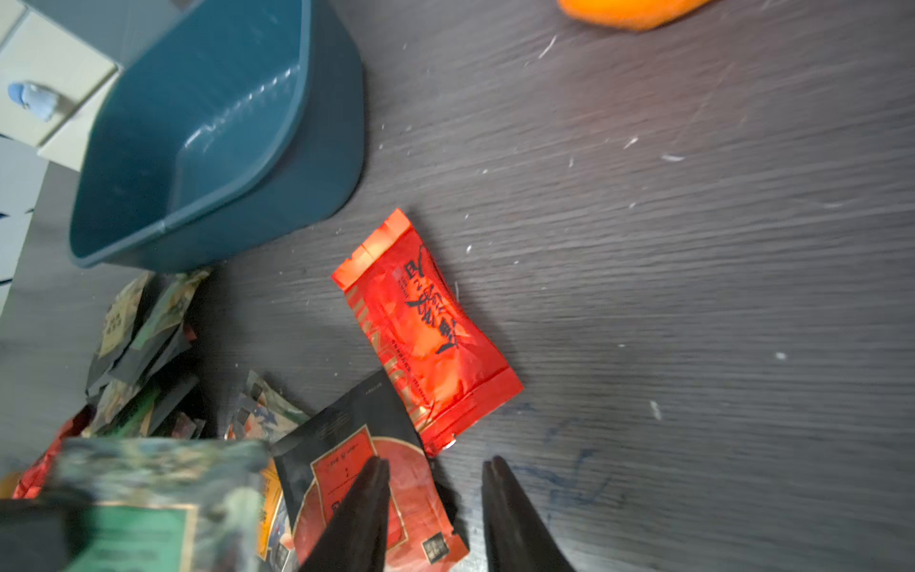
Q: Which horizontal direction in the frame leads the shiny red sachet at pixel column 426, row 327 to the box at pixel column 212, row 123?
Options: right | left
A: left
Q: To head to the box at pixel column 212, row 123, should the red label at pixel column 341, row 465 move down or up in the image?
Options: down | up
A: up
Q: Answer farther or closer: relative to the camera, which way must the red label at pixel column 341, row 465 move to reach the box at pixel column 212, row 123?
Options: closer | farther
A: farther
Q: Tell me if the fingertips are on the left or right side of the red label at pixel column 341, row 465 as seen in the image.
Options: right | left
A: right
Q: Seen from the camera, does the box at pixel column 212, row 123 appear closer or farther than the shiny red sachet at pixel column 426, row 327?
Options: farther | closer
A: farther
